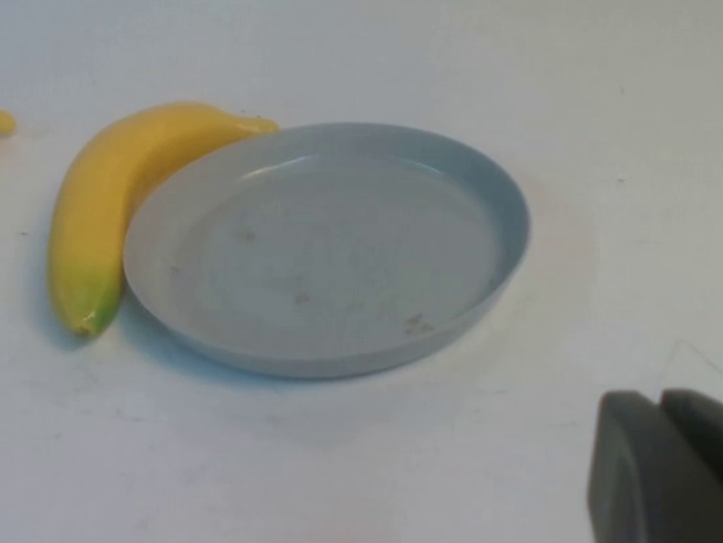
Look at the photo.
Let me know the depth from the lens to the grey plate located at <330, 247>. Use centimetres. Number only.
37.3
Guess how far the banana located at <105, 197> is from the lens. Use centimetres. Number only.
36.7
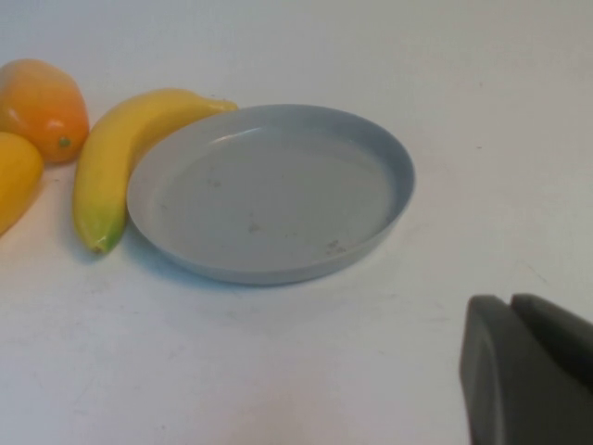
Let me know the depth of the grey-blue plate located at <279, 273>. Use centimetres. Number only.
29.9
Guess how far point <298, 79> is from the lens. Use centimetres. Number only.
50.7
